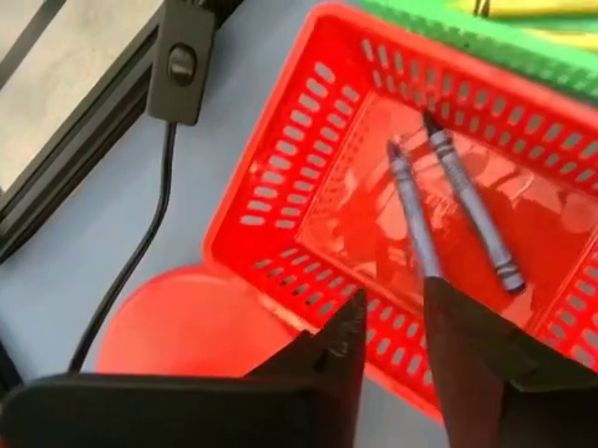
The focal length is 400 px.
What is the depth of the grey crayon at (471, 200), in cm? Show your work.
Physical size ≈ 9.2 cm
Opposite edges: (426, 112), (518, 292)
Apparent size = √((518 − 426)² + (292 − 112)²) = 202 px
Depth = focal length × physical size ÷ apparent size = 400 × 9.2 ÷ 202 = 18.2 cm
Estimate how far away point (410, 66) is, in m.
0.154
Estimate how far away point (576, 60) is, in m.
0.125
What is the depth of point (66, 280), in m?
0.263
